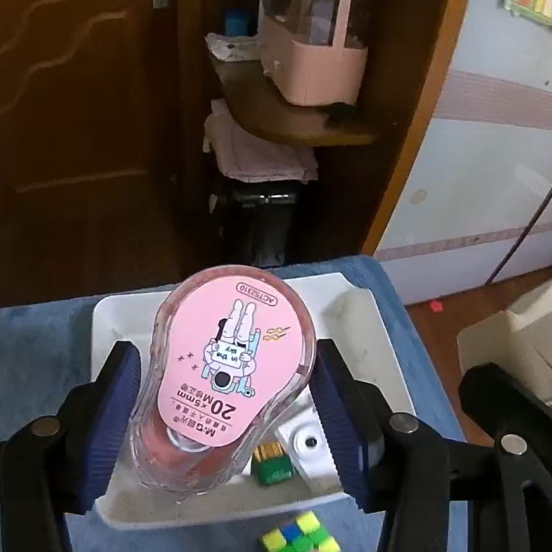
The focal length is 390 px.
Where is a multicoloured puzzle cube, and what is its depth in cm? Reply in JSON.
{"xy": [299, 545], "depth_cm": 27.4}
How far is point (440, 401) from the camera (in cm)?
41.2
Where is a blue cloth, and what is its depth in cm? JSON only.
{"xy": [31, 356], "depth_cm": 44.0}
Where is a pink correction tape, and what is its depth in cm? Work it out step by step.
Pixel: (232, 356)
Edge pixels: (149, 367), (293, 400)
Apparent span = √((293 - 149)² + (400 - 367)²) = 148 px
Physical span ≈ 4.1 cm
Depth = focal length · physical span / apparent span = 390 · 4.1 / 148 = 10.8 cm
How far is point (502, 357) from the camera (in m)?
0.09
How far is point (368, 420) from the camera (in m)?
0.08
